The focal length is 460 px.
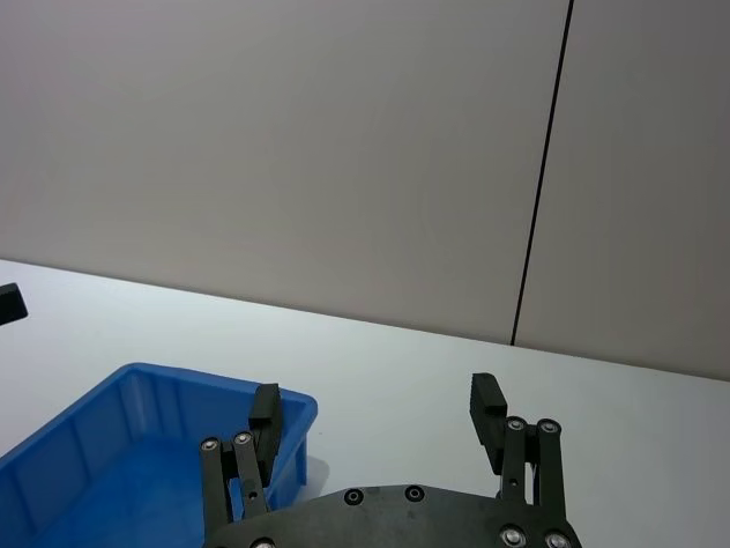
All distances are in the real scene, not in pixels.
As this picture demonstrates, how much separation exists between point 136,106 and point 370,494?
619 mm

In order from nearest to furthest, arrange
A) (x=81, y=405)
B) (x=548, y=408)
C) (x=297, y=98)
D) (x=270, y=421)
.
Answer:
1. (x=270, y=421)
2. (x=81, y=405)
3. (x=548, y=408)
4. (x=297, y=98)

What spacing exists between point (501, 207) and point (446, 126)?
108 millimetres

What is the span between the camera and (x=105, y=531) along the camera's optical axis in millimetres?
323

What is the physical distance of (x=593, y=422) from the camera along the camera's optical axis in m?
0.439

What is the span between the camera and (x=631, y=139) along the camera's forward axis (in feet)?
1.465

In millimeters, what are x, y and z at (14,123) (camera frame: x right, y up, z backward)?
(-498, 214, -640)

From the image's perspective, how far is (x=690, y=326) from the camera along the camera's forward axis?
0.489 meters

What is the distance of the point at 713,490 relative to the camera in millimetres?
372

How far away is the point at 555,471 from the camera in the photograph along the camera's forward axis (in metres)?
0.127

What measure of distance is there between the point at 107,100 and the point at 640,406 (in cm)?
72.4

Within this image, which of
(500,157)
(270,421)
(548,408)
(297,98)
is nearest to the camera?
(270,421)

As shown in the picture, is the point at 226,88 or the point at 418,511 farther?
the point at 226,88

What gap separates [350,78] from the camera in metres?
0.506

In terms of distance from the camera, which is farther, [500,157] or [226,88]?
[226,88]

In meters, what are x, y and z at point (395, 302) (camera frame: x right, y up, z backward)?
(0.039, -0.036, -0.587)

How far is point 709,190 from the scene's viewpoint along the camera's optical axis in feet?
1.441

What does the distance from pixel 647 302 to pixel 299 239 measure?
0.412 metres

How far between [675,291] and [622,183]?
0.132 metres

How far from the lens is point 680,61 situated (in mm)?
413

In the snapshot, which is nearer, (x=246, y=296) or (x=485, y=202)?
(x=485, y=202)

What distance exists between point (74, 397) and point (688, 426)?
0.611 m

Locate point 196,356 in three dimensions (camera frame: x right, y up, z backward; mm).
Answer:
(-194, -96, -523)
